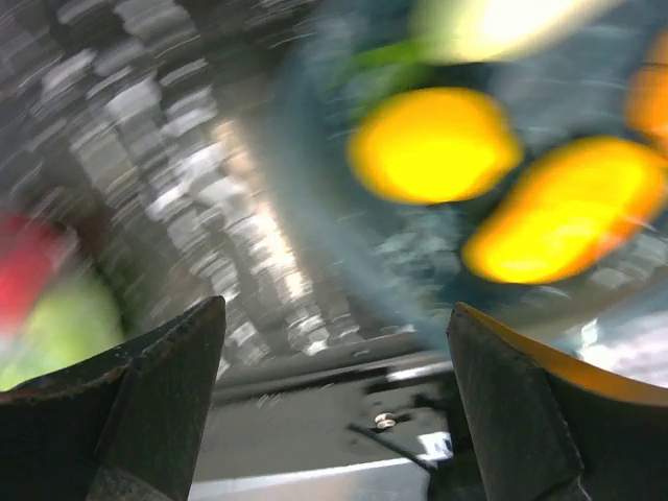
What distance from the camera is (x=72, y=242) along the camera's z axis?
35.7cm

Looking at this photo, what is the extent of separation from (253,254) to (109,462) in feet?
0.901

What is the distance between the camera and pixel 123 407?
79 millimetres

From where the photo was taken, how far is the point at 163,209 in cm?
33.3

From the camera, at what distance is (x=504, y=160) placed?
0.229 m

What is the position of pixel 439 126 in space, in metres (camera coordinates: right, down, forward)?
(0.057, -0.071, 0.227)

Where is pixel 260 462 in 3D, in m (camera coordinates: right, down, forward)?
(-0.091, 0.242, 0.473)

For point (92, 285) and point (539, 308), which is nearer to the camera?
point (539, 308)

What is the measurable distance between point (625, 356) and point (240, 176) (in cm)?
36.2

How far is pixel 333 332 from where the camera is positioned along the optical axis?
0.377m

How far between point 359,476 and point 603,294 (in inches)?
12.75

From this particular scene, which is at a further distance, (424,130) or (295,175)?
(295,175)

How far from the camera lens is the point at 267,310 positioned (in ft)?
1.219

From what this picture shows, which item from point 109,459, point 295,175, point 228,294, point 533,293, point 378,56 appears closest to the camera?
point 109,459

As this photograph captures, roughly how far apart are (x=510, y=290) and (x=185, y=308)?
0.948ft

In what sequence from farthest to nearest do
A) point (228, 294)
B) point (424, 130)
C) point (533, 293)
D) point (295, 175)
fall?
1. point (228, 294)
2. point (533, 293)
3. point (295, 175)
4. point (424, 130)

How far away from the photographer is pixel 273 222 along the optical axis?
1.080 feet

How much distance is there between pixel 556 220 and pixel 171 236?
0.958 ft

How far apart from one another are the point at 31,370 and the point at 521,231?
1.289 ft

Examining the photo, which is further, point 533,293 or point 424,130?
point 533,293

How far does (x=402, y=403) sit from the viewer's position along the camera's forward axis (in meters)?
0.395

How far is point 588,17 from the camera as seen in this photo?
243 millimetres

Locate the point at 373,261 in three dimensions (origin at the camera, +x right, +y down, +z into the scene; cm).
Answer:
(2.9, 0.5, 33.7)
